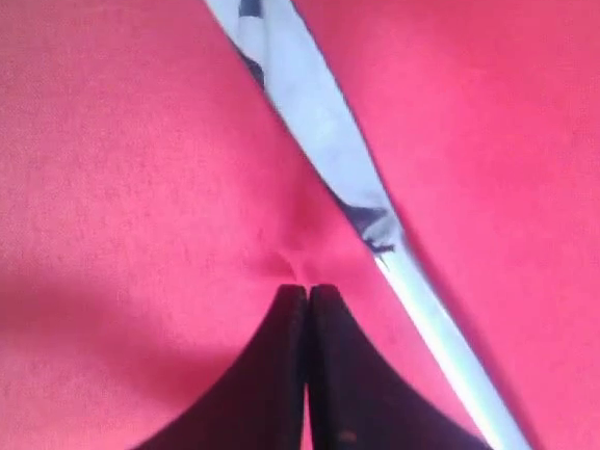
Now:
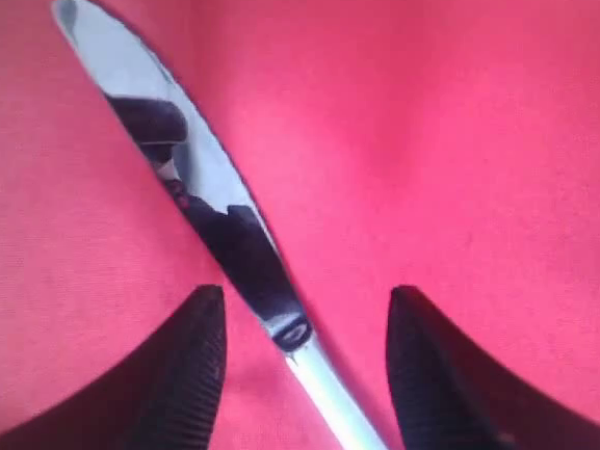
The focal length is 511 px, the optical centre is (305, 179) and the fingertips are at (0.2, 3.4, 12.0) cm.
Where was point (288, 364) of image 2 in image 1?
[377, 265]
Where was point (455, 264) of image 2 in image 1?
[558, 168]
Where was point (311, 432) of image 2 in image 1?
[399, 333]
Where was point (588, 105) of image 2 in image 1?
out of view
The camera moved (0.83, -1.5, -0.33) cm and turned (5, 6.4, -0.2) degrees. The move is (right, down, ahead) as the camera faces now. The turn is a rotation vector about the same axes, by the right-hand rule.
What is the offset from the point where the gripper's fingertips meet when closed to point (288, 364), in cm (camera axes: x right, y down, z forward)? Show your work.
Same point in image 1: (377, 265)
Lens distortion: small
Without the rotation = (377, 265) rotated by (-5, -6.4, 0.2) degrees = (320, 311)
Shift in y = 311 - 364 = -53 px
Pixels from centre = 311 - 179 = 132 px
Depth = (focal length · move down - pixels from centre · move ahead) / shift = (511 · (-1.5) - 132 · (-0.33)) / (-53) = (-766.5 - (-43.56)) / (-53) = -722.94 / (-53) = 13.6 cm
Right of the camera = (x - centre x) · depth / focal length = (288 - 305) · 13.6 / 511 = -0.5 cm
Down from the camera = (y - centre y) · depth / focal length = (364 - 179) · 13.6 / 511 = 4.9 cm
From the fingertips = (right, down, depth) - fingertips = (-0.5, 4.9, 13.6) - (0.2, 3.4, 12.0) = (-0.7, 1.5, 1.6) cm
If I closed now, would that point be between the fingertips? no
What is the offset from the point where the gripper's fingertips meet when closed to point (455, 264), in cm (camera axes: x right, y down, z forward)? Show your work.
Same point in image 1: (558, 168)
Lens distortion: small
Without the rotation = (558, 168) rotated by (-5, -6.4, 0.2) degrees = (491, 213)
Shift in y = 213 - 264 = -51 px
Pixels from centre = 213 - 179 = 34 px
Depth = (focal length · move down - pixels from centre · move ahead) / shift = (511 · (-1.5) - 34 · (-0.33)) / (-51) = (-766.5 - (-11.22)) / (-51) = -755.28 / (-51) = 14.8 cm
Right of the camera = (x - centre x) · depth / focal length = (455 - 305) · 14.8 / 511 = 4.3 cm
Down from the camera = (y - centre y) · depth / focal length = (264 - 179) · 14.8 / 511 = 2.5 cm
From the fingertips = (right, down, depth) - fingertips = (4.3, 2.5, 14.8) - (0.2, 3.4, 12.0) = (4.1, -0.9, 2.8) cm
If I closed now, would that point be between the fingertips? no
